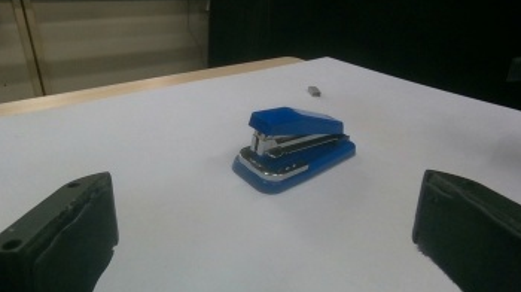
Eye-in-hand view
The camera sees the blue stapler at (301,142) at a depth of three hundred one millimetres.
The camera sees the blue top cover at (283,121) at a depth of two hundred seventy millimetres.
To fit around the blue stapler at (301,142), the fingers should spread seventy millimetres.
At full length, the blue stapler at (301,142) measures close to one hundred seven millimetres.
